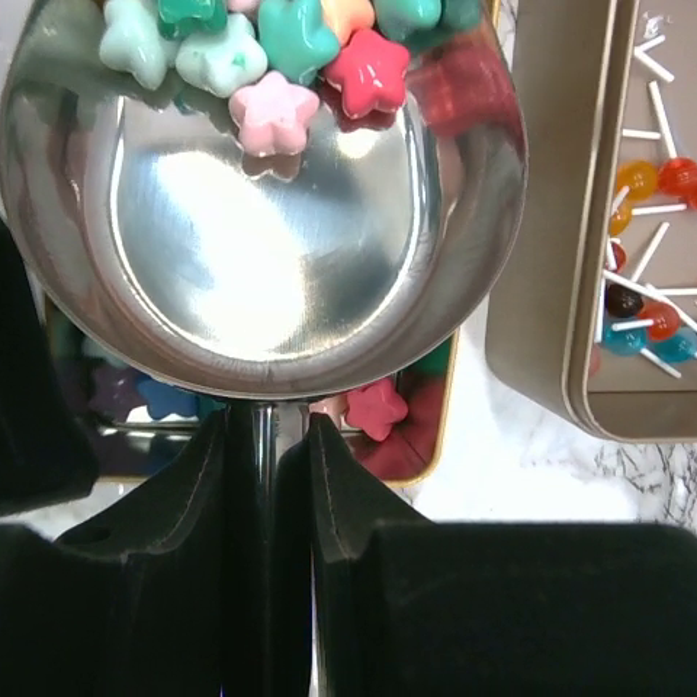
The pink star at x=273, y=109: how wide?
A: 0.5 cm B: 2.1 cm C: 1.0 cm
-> B
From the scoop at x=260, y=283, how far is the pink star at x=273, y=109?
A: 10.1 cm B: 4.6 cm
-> B
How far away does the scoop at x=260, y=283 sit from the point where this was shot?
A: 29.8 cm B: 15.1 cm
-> B
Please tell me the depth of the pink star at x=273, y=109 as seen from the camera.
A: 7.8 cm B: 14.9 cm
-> B
